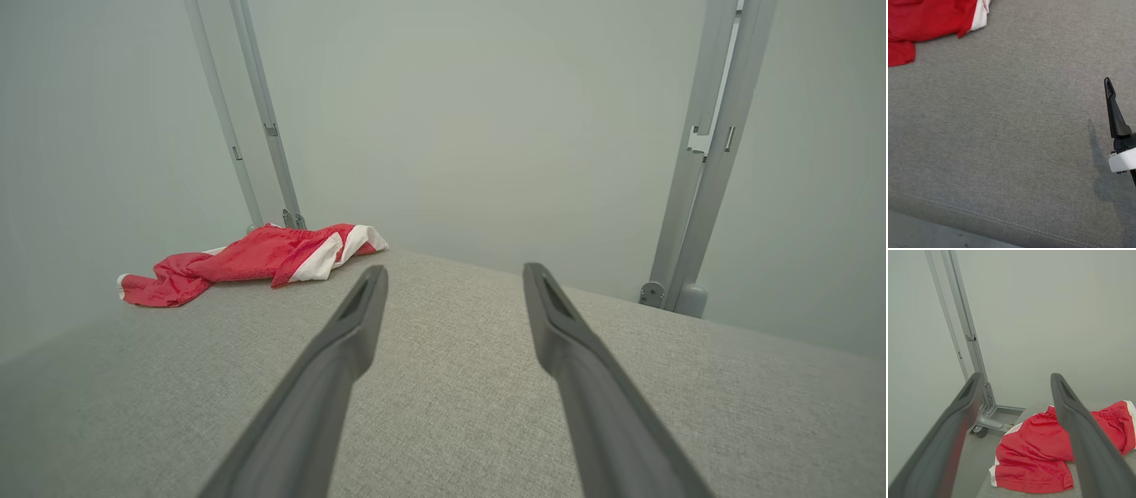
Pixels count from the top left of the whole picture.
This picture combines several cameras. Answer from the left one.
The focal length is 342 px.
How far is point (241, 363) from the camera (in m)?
0.29
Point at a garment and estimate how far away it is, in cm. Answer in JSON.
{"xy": [256, 258], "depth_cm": 41.8}
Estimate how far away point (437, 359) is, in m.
0.28
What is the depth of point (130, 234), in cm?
72.6
